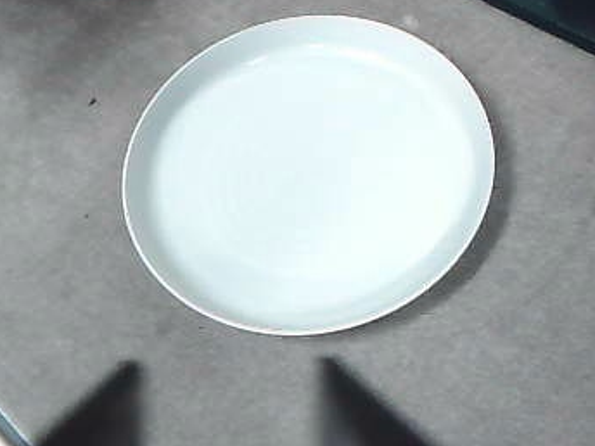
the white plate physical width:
0.183 m
